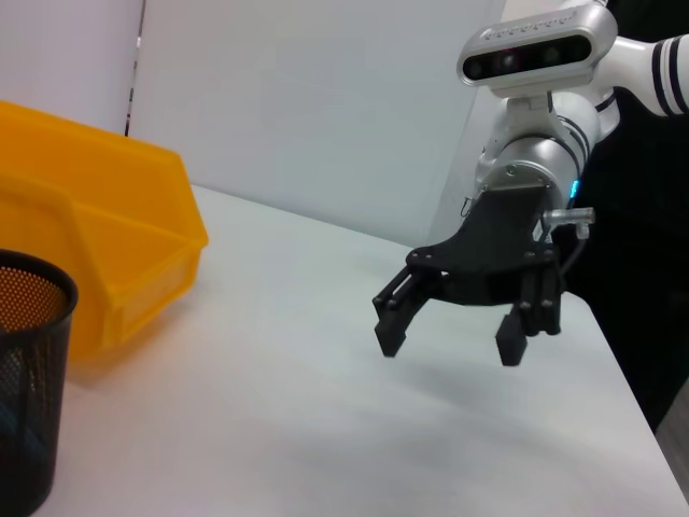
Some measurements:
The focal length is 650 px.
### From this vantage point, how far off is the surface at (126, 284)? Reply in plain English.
The distance between the lens and the surface at (126, 284) is 40.2 cm.

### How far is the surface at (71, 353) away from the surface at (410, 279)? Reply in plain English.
distance from the surface at (71, 353) to the surface at (410, 279) is roughly 20.6 cm

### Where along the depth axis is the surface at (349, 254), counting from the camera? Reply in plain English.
The distance between the lens and the surface at (349, 254) is 73.3 cm.

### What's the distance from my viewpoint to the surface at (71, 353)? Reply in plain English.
Measured from the camera, the surface at (71, 353) is 39.4 cm away.

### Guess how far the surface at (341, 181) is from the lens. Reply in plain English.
The surface at (341, 181) has a depth from the camera of 81.6 cm.

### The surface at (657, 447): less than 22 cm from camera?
no

